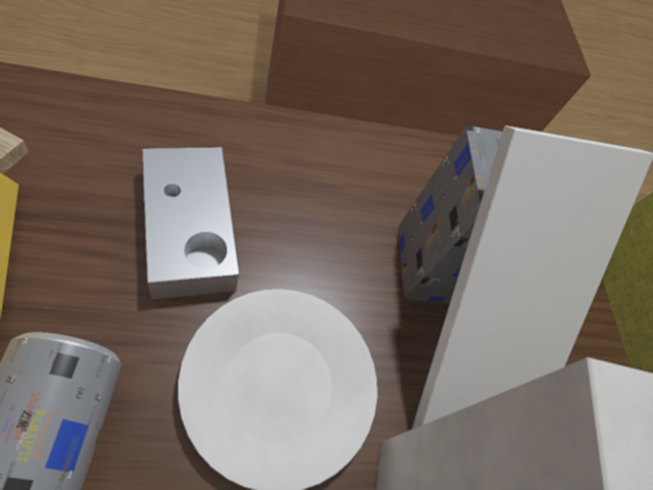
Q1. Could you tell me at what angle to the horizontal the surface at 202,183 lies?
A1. 0 degrees

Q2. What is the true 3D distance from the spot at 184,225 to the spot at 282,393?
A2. 5.8 in

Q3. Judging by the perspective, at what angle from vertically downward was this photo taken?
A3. 32 degrees

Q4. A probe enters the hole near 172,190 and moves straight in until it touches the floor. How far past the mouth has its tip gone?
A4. 0.5 in

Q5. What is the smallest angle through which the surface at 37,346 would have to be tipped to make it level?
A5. 13 degrees

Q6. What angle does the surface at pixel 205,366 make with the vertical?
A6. 71 degrees

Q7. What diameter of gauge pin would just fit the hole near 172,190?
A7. 0.5 in

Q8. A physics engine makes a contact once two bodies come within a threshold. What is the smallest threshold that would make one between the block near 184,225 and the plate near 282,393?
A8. 0.5 in

